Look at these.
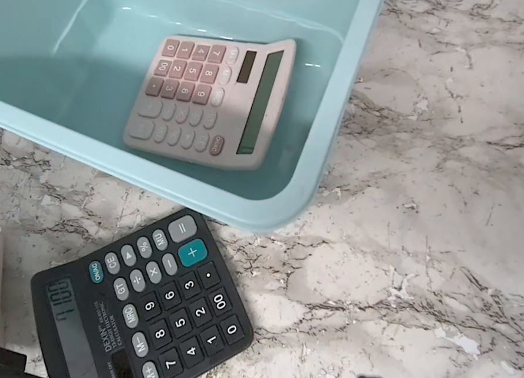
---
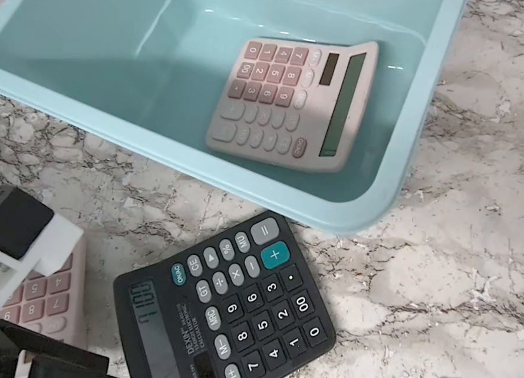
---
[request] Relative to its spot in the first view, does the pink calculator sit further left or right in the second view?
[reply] right
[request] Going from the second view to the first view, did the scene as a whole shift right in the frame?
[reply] no
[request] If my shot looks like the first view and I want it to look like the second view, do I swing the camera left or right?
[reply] left
